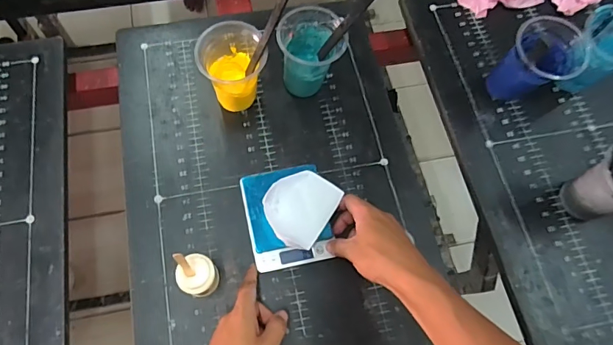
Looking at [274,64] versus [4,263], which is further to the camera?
[274,64]

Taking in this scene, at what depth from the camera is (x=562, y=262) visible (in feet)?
1.953

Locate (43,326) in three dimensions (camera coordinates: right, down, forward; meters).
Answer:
(-0.317, 0.184, 0.491)

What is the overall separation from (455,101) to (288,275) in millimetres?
358

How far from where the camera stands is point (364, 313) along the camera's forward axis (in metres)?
0.550

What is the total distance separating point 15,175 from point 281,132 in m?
0.369

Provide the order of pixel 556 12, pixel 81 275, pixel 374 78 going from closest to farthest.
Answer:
pixel 374 78 < pixel 556 12 < pixel 81 275

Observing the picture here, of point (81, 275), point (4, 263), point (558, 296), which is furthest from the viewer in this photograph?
point (81, 275)

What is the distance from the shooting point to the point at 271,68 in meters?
0.629

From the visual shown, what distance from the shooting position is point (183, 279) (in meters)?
0.480

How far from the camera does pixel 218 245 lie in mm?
553

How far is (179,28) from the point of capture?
64.6cm

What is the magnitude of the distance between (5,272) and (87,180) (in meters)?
0.874

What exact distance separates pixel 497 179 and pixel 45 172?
0.621 m

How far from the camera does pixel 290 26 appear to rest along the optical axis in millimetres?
544

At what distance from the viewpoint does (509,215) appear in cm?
60.4

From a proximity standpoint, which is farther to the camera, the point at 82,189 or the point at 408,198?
the point at 82,189

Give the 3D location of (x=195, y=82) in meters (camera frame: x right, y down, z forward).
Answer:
(-0.168, -0.136, 0.612)

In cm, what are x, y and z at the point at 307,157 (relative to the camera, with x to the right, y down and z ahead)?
(-0.2, -2.3, 60.2)

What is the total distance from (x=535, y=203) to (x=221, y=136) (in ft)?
1.431

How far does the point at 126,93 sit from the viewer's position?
1.953 feet

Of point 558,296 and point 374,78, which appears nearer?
point 558,296

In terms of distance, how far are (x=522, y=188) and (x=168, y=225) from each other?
48.3cm
